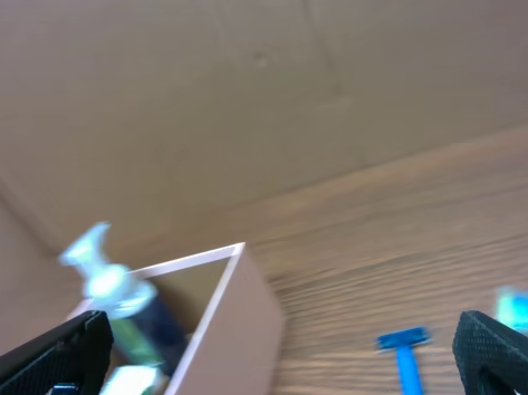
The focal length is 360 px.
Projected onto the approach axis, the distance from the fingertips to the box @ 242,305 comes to 17.0 centimeters.
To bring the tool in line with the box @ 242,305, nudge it left.
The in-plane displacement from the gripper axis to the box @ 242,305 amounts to 3.1 centimeters to the left and 13.8 centimeters down.
